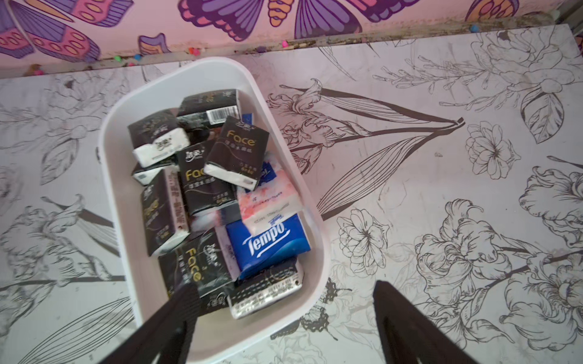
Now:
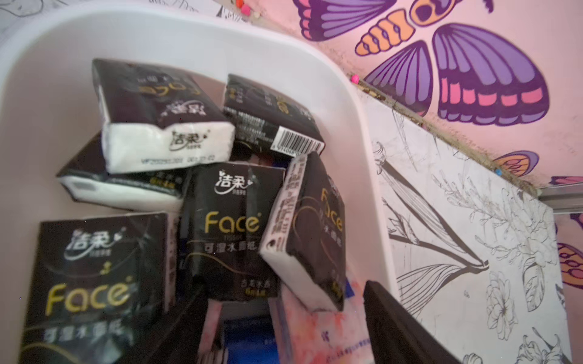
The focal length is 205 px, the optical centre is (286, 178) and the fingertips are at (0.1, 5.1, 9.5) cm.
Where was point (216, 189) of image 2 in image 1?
[186, 160]
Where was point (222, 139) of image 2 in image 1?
[179, 136]
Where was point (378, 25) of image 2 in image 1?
[270, 1]
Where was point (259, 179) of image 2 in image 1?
[205, 147]
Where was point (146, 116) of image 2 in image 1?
[146, 141]
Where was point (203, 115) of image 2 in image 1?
[166, 130]
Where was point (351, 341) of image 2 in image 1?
[269, 196]
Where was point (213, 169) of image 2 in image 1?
[183, 152]
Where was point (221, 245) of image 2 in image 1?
[196, 183]
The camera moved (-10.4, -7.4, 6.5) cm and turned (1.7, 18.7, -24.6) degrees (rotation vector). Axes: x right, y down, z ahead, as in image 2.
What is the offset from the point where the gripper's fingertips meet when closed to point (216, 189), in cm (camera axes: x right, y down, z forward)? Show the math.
In image 1: (186, 160)
Lens distortion: small
Without the rotation = (186, 160) rotated by (-1.7, -18.7, 24.6) degrees = (108, 96)
Shift in x = 108 - 216 = -108 px
Pixels from centre = 108 - 286 = -178 px
Depth = (focal length * move right - pixels from centre * move ahead) / shift = (205 * (-10.4) - (-178) * 6.5) / (-108) = (-2132 - (-1157)) / (-108) = -975 / (-108) = 9.0 cm
Right of the camera = (x - centre x) * depth / focal length = (216 - 286) * 9.0 / 205 = -3.1 cm
Down from the camera = (y - centre y) * depth / focal length = (189 - 178) * 9.0 / 205 = 0.5 cm
Offset = (right, down, depth) - fingertips = (-3.1, 0.5, 9.0) - (0.1, 5.1, 9.5) = (-3.2, -4.6, -0.5) cm
Would closing now pinch that exact spot? no
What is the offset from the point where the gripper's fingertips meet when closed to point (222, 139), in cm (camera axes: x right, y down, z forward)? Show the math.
In image 1: (179, 136)
Lens distortion: small
Without the rotation = (179, 136) rotated by (-1.7, -18.7, 24.6) degrees = (113, 66)
Shift in x = 113 - 222 = -109 px
Pixels from centre = 113 - 286 = -173 px
Depth = (focal length * move right - pixels from centre * move ahead) / shift = (205 * (-10.4) - (-173) * 6.5) / (-109) = (-2132 - (-1124.5)) / (-109) = -1007.5 / (-109) = 9.2 cm
Right of the camera ~ -2.9 cm
Down from the camera ~ -1.6 cm
Offset = (right, down, depth) - fingertips = (-2.9, -1.6, 9.2) - (0.1, 5.1, 9.5) = (-3.0, -6.7, -0.3) cm
Would closing now pinch that exact spot? no
